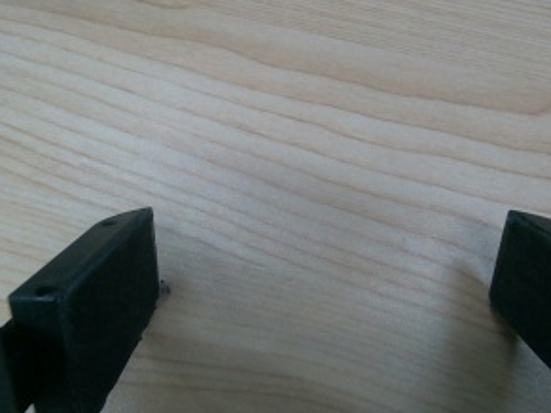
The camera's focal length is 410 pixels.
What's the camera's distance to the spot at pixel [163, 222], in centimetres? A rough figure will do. 11 cm from the camera.
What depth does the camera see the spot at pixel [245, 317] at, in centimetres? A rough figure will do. 10 cm or so.
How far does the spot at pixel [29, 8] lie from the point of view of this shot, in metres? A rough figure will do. Looks like 0.15 m.
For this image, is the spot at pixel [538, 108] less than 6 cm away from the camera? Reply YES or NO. NO.
